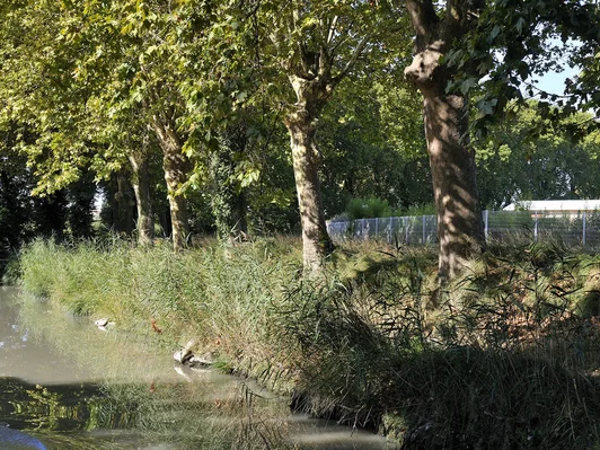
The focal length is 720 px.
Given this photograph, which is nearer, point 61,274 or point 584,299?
point 584,299

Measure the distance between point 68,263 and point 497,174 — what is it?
144 ft

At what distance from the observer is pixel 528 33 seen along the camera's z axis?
6935 millimetres

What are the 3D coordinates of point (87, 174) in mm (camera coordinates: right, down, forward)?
(-10718, -2559, 36176)

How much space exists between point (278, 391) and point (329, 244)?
722cm

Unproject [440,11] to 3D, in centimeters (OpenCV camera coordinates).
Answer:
(302, -459, 1541)

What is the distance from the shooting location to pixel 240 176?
928 centimetres

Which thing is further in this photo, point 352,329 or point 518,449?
point 352,329

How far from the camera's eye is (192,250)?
622 inches

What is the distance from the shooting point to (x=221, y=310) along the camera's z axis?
11.6 m

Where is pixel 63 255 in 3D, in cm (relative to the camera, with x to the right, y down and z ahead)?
(-773, 100, 2347)

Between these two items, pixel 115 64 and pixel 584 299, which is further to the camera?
pixel 115 64

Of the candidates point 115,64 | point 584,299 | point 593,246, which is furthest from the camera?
point 115,64

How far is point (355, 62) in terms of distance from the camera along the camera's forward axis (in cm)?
1890

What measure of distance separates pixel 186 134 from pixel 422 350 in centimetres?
1442

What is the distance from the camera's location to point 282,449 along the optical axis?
7.63 meters

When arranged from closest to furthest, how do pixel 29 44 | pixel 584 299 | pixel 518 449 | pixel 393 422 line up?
pixel 518 449 → pixel 393 422 → pixel 584 299 → pixel 29 44

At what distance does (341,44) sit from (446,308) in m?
9.51

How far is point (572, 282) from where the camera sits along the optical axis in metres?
9.18

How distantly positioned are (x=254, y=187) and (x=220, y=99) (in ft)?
58.3

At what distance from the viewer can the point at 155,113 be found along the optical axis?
18.8m

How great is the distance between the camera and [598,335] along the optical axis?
7.58 meters

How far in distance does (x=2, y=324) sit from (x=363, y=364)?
13690 mm
